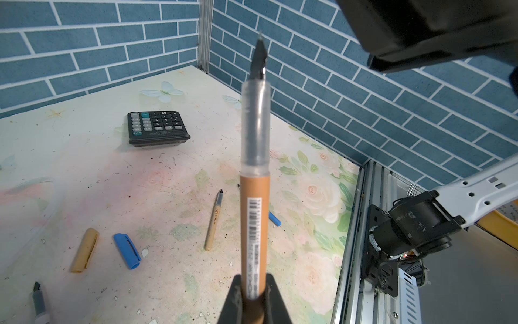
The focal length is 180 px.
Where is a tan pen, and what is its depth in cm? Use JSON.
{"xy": [213, 221], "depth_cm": 34.1}
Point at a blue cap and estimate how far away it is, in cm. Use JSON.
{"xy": [127, 250], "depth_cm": 27.5}
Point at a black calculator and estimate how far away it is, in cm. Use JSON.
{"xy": [157, 128], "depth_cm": 42.2}
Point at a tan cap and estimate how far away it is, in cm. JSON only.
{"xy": [85, 250], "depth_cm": 26.2}
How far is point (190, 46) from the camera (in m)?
0.667
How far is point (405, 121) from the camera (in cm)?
53.1
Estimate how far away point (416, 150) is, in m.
0.555
